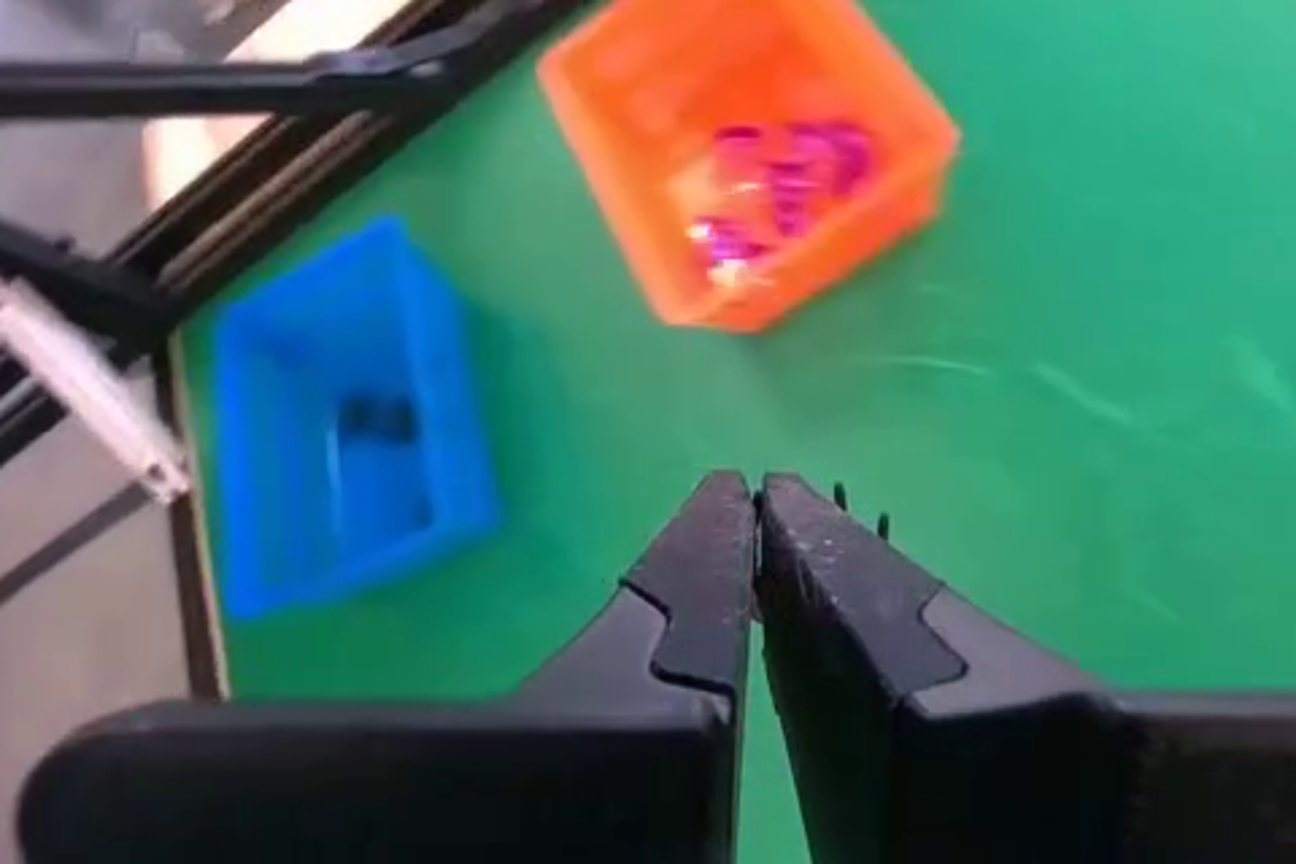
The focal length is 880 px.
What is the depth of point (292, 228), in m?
0.502
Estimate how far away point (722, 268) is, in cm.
36.7
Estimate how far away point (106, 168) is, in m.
2.104
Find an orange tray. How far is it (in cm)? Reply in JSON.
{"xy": [735, 41], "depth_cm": 39.5}
